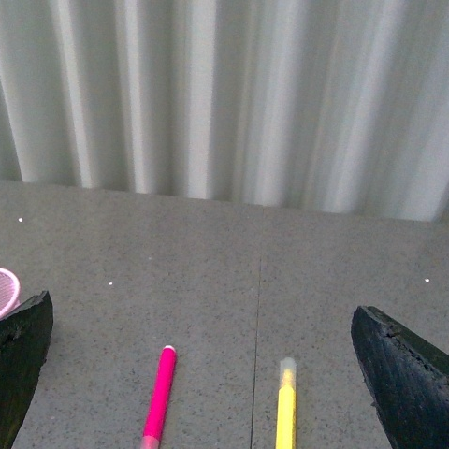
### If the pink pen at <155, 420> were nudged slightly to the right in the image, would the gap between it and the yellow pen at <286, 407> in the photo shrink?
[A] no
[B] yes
[B]

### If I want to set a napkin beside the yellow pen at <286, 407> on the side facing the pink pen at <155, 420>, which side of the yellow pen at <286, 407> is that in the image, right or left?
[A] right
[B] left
[B]

